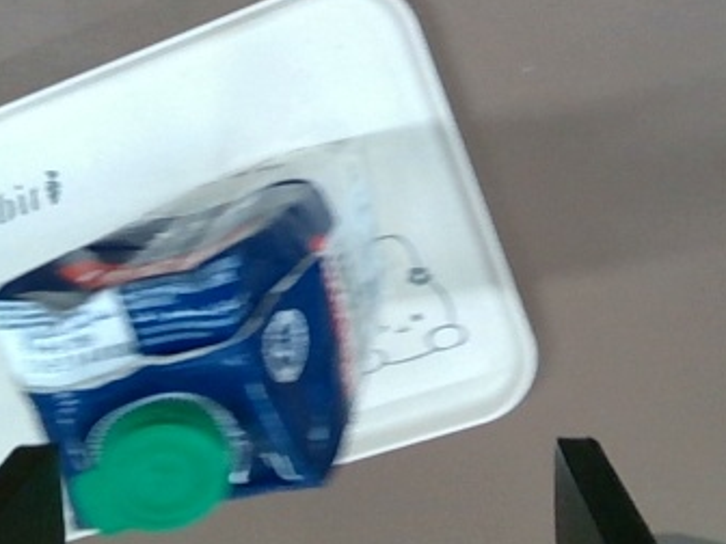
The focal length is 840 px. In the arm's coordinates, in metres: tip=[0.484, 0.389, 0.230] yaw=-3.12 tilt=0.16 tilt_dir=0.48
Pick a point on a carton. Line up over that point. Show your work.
Carton: pixel (210, 352)
Where the gripper would land: (406, 188)
Error right in the picture ≈ -0.026 m
Error up in the picture ≈ 0.011 m, after correcting for the viewing angle (in raw pixels, the point is below the landing spot)
Picture right, in the arm's axes = (cos(yaw), sin(yaw)) = (cos(-3.12), sin(-3.12)) = (-1.000, -0.022)
Picture up, in the arm's axes = (-sin(yaw), cos(yaw)) = (0.022, -1.000)
Move = error right × picture right + error up × picture up = -0.026 × (-1.000, -0.022) + 0.011 × (0.022, -1.000) = (0.026, -0.010) m
New position = tip + move = (0.484, 0.389) + (0.026, -0.010) = (0.510, 0.379) m
Length of the move = √(0.026² + (-0.010)²) = 0.028 m
Already lined up (within 0.02 m)? 0.028 ≥ 0.02, so no
